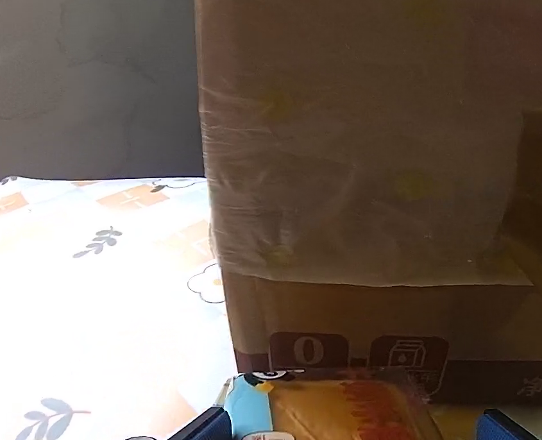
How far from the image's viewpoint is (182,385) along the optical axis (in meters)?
0.246

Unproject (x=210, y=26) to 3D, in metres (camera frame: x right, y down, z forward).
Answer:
(-0.021, -0.061, 0.142)

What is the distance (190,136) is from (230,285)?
1.166m

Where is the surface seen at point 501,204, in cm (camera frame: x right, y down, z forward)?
(7.8, -0.7, 15.3)

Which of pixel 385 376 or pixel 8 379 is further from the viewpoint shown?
pixel 8 379

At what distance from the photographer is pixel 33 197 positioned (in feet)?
1.511

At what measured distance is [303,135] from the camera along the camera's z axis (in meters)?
0.153

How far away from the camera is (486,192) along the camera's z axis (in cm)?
15.1

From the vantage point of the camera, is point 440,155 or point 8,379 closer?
point 440,155

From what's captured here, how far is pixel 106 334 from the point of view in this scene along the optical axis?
0.282 metres

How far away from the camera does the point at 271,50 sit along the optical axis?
0.462 ft

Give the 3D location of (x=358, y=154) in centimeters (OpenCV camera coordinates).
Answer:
(2.8, -2.1, 15.3)

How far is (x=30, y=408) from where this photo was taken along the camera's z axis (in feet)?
0.766

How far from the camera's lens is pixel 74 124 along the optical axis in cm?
104.7

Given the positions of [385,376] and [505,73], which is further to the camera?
[385,376]

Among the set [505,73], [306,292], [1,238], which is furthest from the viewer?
[1,238]

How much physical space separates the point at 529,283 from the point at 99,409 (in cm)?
22.0

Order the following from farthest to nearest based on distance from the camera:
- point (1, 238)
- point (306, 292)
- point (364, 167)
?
point (1, 238) → point (306, 292) → point (364, 167)

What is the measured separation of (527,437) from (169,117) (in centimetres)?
123.4

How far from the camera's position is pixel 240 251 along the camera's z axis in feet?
0.598

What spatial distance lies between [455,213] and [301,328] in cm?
8.2

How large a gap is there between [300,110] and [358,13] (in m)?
0.036
